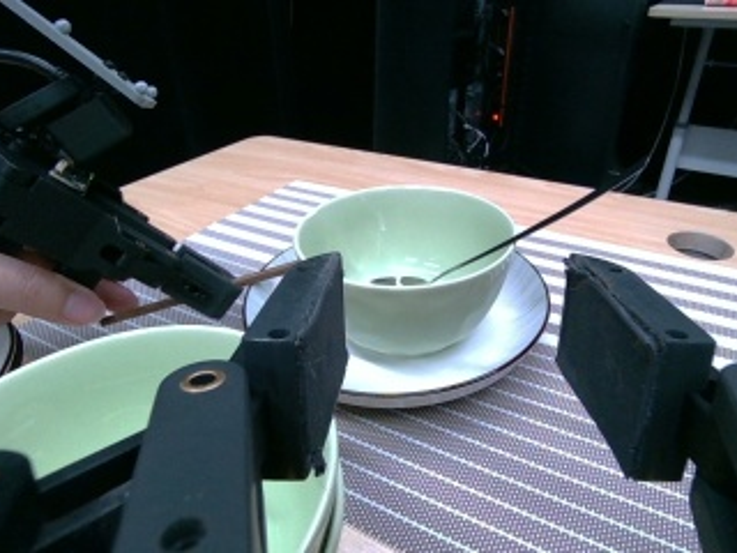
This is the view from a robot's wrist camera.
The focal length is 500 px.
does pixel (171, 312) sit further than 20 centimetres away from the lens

Yes.

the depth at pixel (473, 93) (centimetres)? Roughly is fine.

Somewhere near 184 centimetres.

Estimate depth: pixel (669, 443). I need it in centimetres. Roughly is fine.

It's roughly 7 centimetres from the lens.

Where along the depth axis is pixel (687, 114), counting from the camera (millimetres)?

Its depth is about 1462 millimetres.

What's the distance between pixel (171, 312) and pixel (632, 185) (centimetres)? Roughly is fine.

Roughly 195 centimetres in a straight line.

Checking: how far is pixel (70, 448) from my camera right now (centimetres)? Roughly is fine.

That's 18 centimetres.

